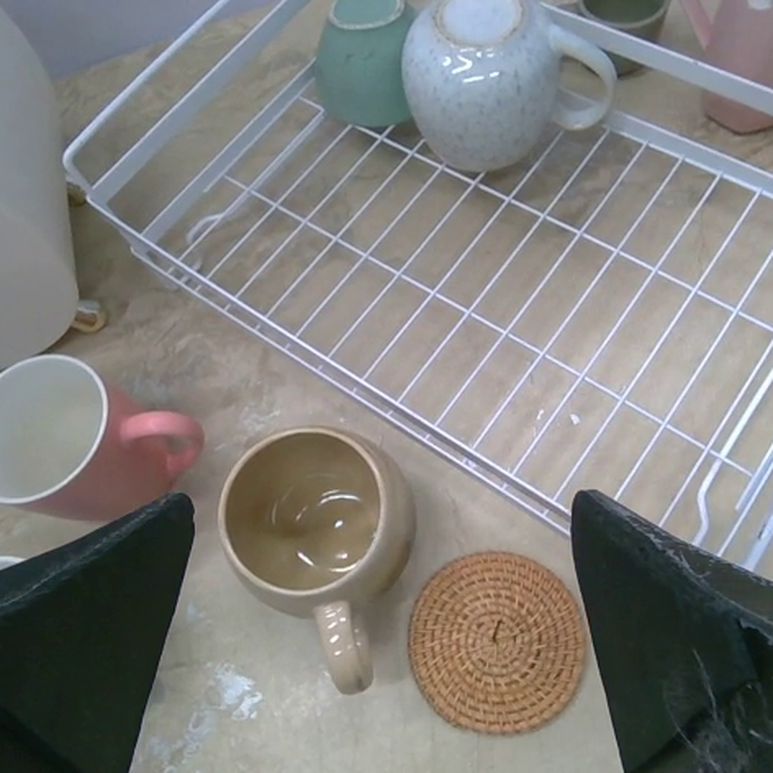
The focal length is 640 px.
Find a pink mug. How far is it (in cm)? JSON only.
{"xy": [56, 443], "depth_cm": 38.2}
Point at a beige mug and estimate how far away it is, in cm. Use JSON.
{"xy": [315, 506], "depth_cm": 37.9}
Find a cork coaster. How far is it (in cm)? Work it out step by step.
Location: (497, 639)
Edges: (497, 552), (497, 732)
Span in the image = 732 - 552 = 180 px
Real span ≈ 9.6 cm
Depth = focal length × real span / span in the image = 640 × 9.6 / 180 = 34.1 cm
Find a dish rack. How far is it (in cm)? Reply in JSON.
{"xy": [639, 318], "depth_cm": 42.2}
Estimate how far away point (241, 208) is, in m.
0.492
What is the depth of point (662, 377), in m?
0.407
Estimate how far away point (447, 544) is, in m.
0.385
